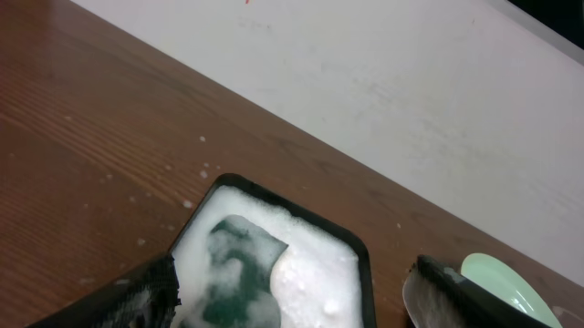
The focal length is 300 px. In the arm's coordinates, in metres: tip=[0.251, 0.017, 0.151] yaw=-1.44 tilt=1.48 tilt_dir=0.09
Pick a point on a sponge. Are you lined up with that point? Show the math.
Sponge: pixel (241, 273)
Going straight down, the gripper lands: below the image
Gap right in the image ≈ 0.021 m
Gap up in the image ≈ 0.094 m
Image right, in the arm's axes = (cos(yaw), sin(yaw)) = (cos(-1.44), sin(-1.44)) = (0.130, -0.991)
Image up, in the arm's axes = (-sin(yaw), cos(yaw)) = (0.991, 0.130)
Move = gap right × image right + gap up × image up = 0.021 × (0.130, -0.991) + 0.094 × (0.991, 0.130) = (0.096, -0.009) m
New position = tip + move = (0.251, 0.017) + (0.096, -0.009) = (0.347, 0.008) m
Length of the move = √(0.096² + (-0.009)²) = 0.096 m
Lined up (within 0.02 m)? 0.096 ≥ 0.02, so no
